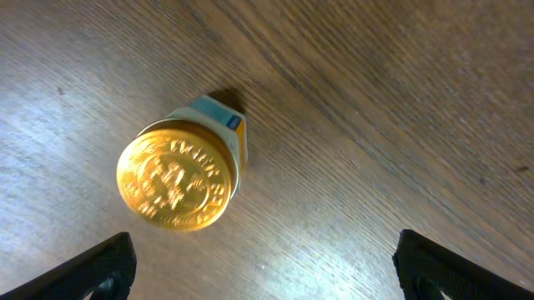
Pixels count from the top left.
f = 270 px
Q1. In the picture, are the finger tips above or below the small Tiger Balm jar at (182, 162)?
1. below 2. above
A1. 1

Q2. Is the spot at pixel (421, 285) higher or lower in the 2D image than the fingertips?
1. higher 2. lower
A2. 2

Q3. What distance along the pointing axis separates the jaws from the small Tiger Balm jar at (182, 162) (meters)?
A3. 0.009 meters

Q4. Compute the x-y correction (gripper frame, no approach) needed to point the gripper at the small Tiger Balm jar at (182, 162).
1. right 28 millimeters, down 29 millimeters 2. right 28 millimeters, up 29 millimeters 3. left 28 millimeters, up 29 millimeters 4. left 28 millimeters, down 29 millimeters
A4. 3

